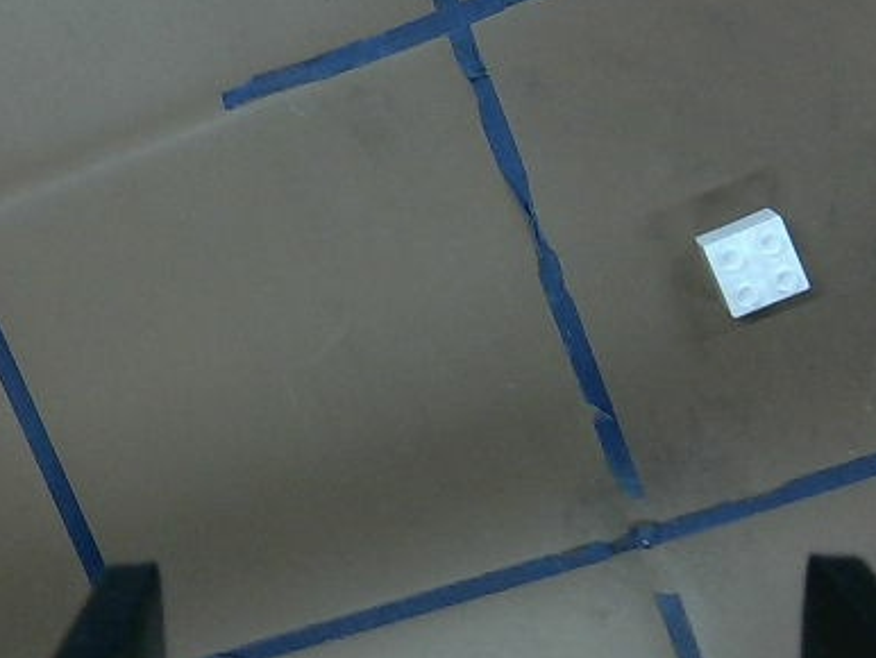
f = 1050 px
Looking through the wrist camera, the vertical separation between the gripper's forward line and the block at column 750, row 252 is 1.6 cm up.
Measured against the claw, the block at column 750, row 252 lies right.
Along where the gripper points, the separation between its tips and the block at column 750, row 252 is 25.4 cm.
